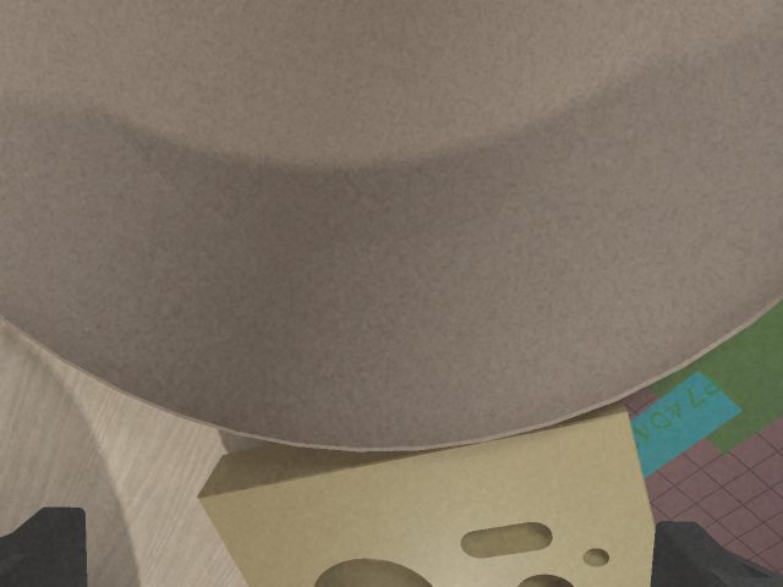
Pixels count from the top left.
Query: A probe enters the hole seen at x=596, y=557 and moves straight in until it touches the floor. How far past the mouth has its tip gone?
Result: around 5 mm
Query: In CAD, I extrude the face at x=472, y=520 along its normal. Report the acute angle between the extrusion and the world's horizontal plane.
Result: around 90°
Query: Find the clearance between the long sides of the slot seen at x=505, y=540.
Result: around 12 mm
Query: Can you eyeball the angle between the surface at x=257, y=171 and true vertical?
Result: around 90°
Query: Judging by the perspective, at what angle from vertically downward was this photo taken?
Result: around 25°
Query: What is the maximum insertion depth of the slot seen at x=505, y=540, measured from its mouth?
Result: around 6 mm
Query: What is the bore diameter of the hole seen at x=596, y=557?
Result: around 8 mm
